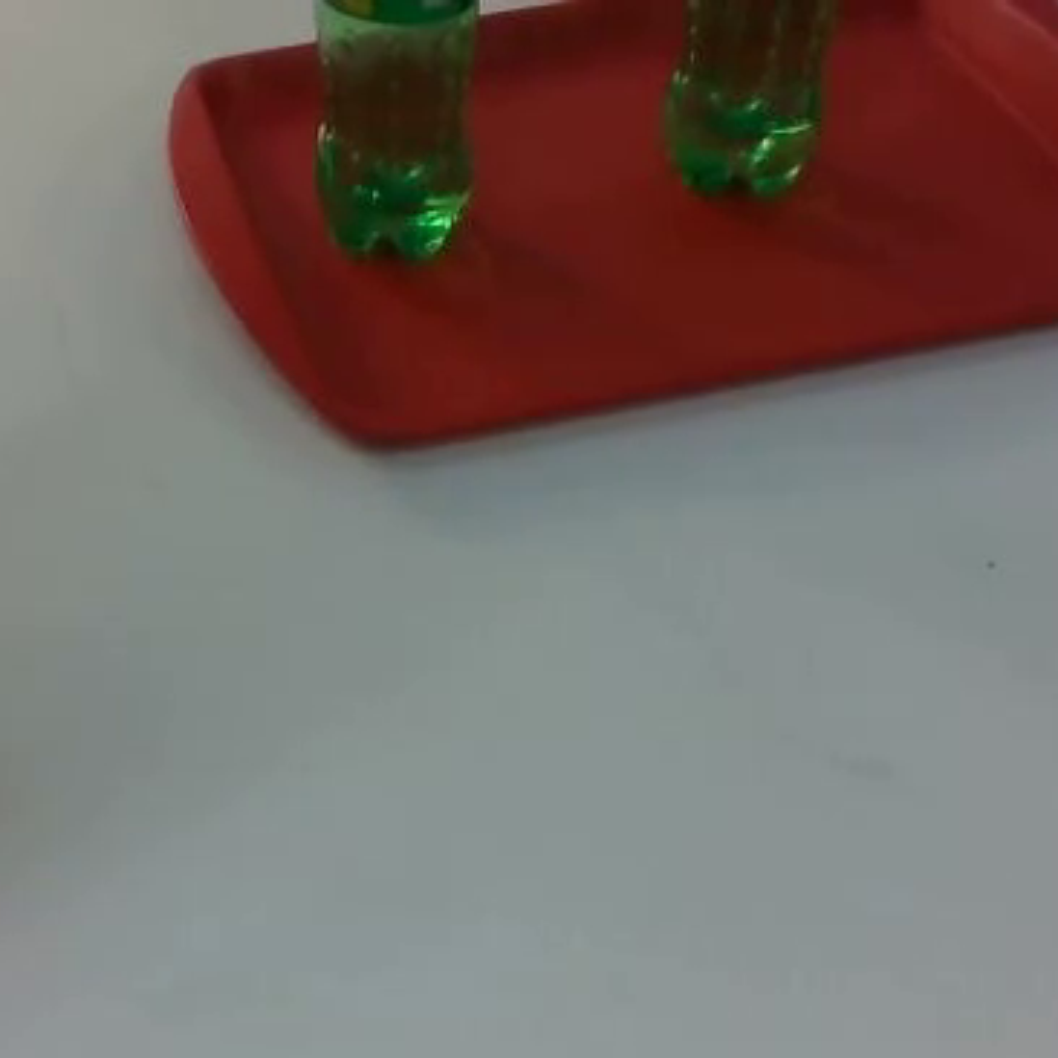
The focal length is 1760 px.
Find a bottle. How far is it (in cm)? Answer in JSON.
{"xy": [391, 56], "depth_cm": 61.3}
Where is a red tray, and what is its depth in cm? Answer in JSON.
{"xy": [1010, 174], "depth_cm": 69.5}
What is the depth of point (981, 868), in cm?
47.8
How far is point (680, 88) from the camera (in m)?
0.685
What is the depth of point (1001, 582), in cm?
55.1
